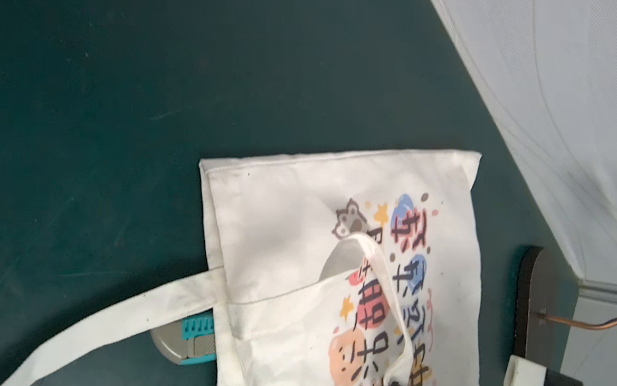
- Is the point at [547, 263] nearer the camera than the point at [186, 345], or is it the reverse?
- the point at [186, 345]
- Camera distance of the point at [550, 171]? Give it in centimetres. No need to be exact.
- 58 centimetres
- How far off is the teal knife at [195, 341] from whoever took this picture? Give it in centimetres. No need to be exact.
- 25 centimetres
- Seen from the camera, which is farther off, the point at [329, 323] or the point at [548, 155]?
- the point at [548, 155]
